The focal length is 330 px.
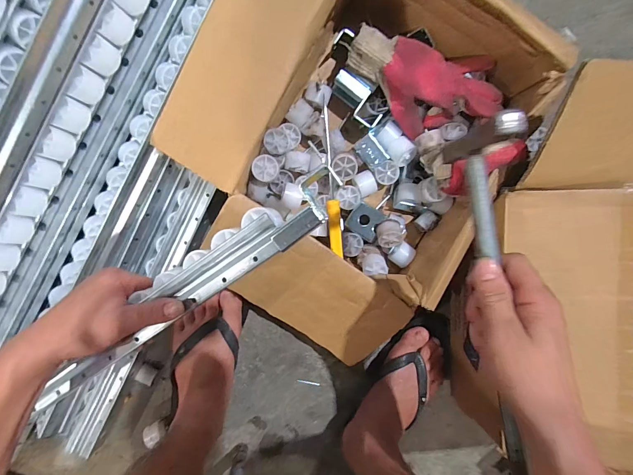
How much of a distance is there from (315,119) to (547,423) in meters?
0.396

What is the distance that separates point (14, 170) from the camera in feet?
1.110

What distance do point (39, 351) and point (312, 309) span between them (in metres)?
0.280

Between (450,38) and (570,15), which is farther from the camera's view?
(570,15)

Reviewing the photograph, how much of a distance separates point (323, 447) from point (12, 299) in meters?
0.494

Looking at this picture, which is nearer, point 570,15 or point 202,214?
point 202,214

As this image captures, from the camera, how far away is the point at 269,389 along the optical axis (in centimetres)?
52.7

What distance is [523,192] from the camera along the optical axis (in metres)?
0.377

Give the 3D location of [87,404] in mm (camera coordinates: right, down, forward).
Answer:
(-329, 241, 472)

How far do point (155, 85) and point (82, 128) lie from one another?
0.100m

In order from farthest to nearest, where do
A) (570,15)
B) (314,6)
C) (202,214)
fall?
(570,15) > (202,214) > (314,6)

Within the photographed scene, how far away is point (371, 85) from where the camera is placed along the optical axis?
1.445 feet

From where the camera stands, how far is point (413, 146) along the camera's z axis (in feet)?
1.476

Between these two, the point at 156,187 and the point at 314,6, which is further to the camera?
the point at 156,187

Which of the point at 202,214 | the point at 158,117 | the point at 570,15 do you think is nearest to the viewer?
the point at 158,117

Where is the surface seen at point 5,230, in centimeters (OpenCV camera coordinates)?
(-34.1, -0.8, 35.9)

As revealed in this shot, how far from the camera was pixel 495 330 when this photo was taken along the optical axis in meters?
0.240

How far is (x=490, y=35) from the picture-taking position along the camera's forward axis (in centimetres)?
41.2

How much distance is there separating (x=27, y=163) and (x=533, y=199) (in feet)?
1.809

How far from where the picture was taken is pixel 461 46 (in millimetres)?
448

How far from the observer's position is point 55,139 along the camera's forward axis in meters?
0.356

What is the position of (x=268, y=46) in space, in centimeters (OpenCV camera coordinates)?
(-5.1, -20.3, 34.9)

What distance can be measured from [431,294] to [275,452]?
38.3cm
